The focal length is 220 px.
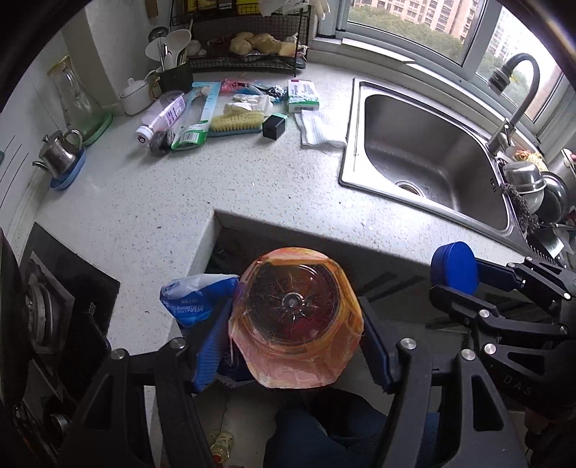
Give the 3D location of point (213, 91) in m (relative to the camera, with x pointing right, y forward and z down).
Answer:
(-0.159, 0.357, -0.308)

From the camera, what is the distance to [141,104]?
0.35m

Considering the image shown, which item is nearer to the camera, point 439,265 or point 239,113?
point 439,265

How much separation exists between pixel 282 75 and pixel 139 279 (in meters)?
0.52

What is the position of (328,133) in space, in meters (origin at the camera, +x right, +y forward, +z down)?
(0.060, 0.319, -0.173)

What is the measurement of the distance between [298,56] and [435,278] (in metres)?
0.54

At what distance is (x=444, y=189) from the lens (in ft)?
1.80

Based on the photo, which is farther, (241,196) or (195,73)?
(195,73)

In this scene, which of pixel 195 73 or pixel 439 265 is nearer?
pixel 439 265

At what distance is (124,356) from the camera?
0.06 m

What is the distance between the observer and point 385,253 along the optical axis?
253 millimetres

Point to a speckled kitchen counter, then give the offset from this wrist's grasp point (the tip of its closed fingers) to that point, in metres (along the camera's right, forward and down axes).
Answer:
(230, 187), offset (-0.079, 0.150, -0.106)

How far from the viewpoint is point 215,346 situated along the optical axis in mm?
82

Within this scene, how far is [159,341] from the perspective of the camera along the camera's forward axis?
0.653 feet

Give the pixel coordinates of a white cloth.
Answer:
(320, 130)

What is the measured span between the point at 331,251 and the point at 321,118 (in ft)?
0.78

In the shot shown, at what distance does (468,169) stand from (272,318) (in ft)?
2.27

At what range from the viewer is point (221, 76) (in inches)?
16.83

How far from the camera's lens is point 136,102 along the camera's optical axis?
339 mm
